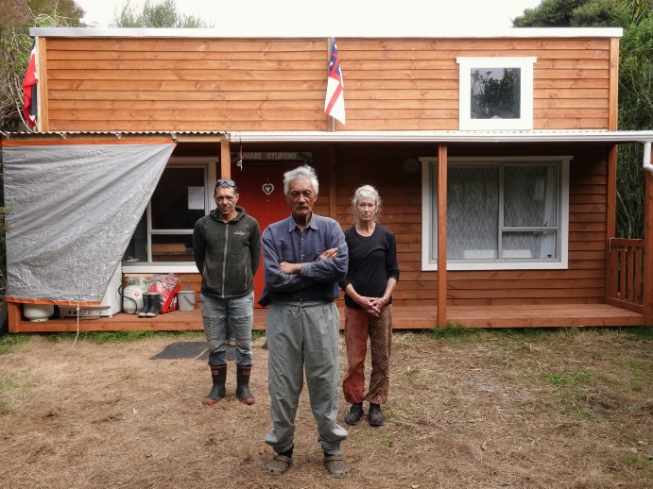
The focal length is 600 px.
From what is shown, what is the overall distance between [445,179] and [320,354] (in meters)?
4.64

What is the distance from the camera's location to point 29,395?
5170mm

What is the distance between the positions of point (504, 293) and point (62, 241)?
19.5 ft

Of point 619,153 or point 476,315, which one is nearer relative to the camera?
point 476,315

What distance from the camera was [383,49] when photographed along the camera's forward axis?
27.5ft

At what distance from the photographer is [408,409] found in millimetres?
4778

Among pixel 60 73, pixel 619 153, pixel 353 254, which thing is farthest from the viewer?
pixel 619 153

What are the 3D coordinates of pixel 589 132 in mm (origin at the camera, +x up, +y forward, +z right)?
(1392, 7499, 3267)

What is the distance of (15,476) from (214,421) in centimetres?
136

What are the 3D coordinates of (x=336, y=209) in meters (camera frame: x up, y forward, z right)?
(0.51, 8.63, 0.15)

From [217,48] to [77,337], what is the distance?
4239 mm

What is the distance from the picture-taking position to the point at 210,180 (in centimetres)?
857

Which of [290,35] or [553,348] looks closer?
[553,348]

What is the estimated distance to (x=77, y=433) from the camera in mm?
4260

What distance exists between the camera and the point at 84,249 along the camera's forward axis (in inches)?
276

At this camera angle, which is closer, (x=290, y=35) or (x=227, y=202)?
(x=227, y=202)

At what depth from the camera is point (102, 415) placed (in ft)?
15.2

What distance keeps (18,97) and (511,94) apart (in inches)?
392

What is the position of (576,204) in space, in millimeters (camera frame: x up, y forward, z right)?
(583, 8761, 3638)

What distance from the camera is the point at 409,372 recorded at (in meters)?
5.90

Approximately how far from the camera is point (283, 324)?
3.36m

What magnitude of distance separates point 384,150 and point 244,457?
570 cm

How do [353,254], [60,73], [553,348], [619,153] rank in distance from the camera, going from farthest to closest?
1. [619,153]
2. [60,73]
3. [553,348]
4. [353,254]
